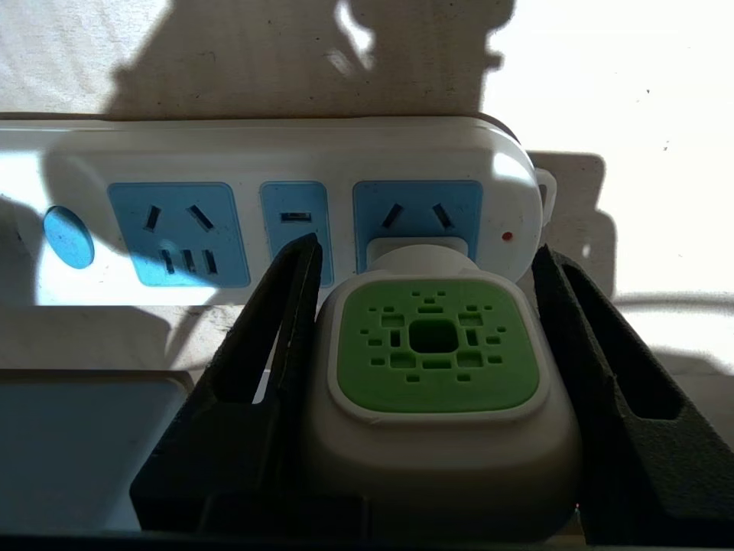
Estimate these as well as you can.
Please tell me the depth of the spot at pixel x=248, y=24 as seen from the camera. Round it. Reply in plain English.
Looking through the camera, the spot at pixel x=248, y=24 is about 15 centimetres away.

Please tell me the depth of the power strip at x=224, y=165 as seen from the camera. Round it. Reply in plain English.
Looking through the camera, the power strip at x=224, y=165 is about 15 centimetres away.

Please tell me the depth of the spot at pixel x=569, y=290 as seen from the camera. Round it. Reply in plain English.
Looking through the camera, the spot at pixel x=569, y=290 is about 10 centimetres away.

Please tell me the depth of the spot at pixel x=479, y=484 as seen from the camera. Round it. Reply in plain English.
Looking through the camera, the spot at pixel x=479, y=484 is about 7 centimetres away.

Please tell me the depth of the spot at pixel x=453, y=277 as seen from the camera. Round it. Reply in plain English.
Looking through the camera, the spot at pixel x=453, y=277 is about 10 centimetres away.

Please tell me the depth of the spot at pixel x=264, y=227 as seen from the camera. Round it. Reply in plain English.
Looking through the camera, the spot at pixel x=264, y=227 is about 15 centimetres away.

